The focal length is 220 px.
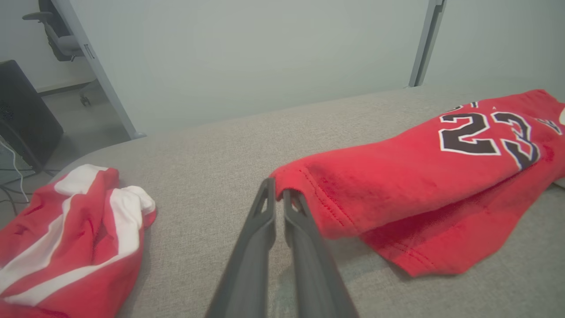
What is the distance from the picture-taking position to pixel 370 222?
0.410 feet

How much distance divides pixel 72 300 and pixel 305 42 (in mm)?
681

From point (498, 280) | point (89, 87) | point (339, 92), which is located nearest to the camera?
point (498, 280)

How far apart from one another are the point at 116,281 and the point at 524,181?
1.124ft

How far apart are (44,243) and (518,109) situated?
464 millimetres

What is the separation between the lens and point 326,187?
0.12 m

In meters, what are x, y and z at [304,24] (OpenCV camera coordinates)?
(0.059, -0.390, 0.578)

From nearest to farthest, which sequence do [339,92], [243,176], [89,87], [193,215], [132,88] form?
[193,215] < [243,176] < [132,88] < [339,92] < [89,87]

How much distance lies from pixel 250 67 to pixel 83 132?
143.5 centimetres

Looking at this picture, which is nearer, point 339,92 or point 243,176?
point 243,176

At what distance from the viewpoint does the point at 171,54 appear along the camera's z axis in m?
0.56

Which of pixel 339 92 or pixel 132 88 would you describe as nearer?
pixel 132 88

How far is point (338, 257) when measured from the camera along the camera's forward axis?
0.583 ft

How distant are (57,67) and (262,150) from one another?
2.85m

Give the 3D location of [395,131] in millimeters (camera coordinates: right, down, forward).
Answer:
(160, -52, 306)

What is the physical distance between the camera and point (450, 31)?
670 mm

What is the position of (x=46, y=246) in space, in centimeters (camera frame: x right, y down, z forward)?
(-18.7, 6.2, 16.2)

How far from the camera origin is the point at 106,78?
56.4 cm

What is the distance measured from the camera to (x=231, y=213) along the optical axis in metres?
0.22

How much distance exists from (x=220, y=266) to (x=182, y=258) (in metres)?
0.04

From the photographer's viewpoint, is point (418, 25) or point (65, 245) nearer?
point (65, 245)

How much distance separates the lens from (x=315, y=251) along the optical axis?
66mm

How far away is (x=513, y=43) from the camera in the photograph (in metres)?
0.73
